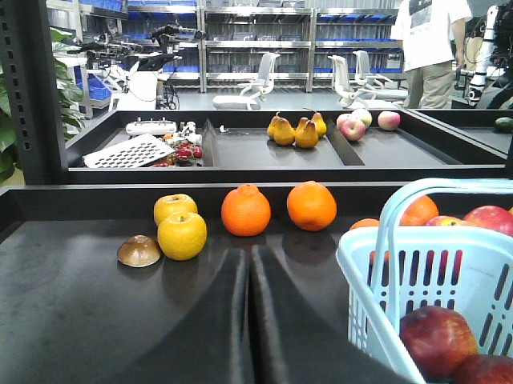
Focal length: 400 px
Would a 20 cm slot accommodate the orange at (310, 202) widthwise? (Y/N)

Y

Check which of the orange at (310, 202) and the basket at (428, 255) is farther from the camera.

Out of the orange at (310, 202) and the basket at (428, 255), the one further from the camera is the orange.

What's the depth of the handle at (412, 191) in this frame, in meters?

The z-distance from the camera to the handle at (412, 191) is 0.307 m.

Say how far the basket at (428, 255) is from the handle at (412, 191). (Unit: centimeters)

The handle at (412, 191) lies at a distance from the basket at (428, 255) of about 17.8 cm.

